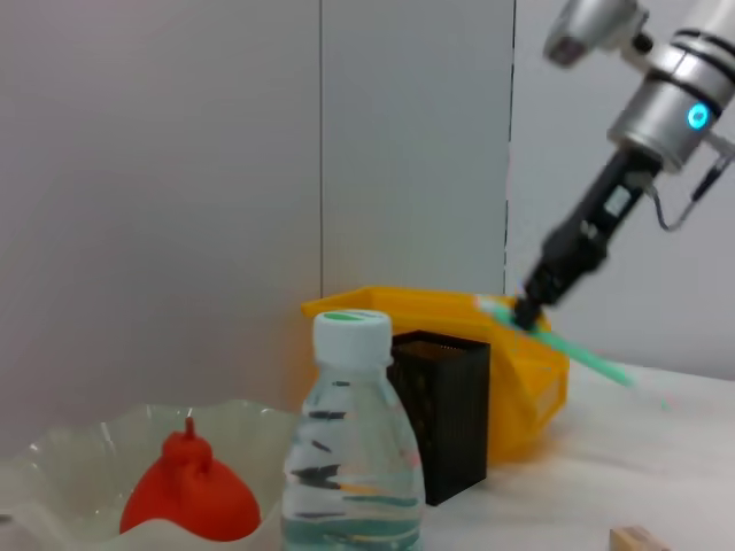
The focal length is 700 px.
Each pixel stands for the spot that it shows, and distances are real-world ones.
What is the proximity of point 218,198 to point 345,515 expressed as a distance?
0.377m

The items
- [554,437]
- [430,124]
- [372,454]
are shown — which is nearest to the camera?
[372,454]

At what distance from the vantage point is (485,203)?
3.157 feet

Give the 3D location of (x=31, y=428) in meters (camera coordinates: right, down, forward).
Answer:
(-0.227, 0.104, 0.489)

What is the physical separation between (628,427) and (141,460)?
45.0cm

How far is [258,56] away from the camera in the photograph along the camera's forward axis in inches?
24.14

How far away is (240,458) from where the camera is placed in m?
0.538

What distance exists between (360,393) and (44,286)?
0.994ft

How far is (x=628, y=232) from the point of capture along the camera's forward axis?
925 mm

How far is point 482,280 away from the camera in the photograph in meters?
0.982

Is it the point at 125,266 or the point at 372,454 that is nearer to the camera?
the point at 372,454

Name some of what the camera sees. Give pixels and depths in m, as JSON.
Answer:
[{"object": "grey wall", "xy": [231, 172], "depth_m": 0.601}]

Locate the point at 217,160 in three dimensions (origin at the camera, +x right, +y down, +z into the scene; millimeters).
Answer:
(-119, -100, 588)

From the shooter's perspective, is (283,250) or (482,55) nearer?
(283,250)

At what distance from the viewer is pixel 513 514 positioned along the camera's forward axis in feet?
1.645

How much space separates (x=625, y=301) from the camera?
3.077 ft

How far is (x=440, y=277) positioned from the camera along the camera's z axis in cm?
89.1

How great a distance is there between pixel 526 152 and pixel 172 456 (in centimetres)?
71.7
